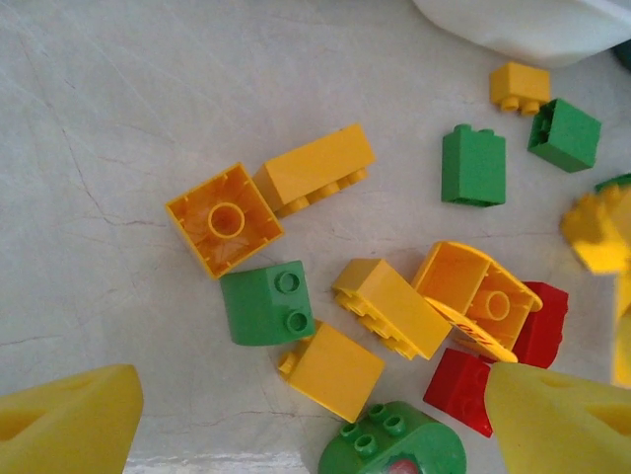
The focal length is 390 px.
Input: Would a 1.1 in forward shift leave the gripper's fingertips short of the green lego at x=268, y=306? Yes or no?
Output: Yes.
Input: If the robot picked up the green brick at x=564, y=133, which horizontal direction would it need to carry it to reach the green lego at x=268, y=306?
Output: left
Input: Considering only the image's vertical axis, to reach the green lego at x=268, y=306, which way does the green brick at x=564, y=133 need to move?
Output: down
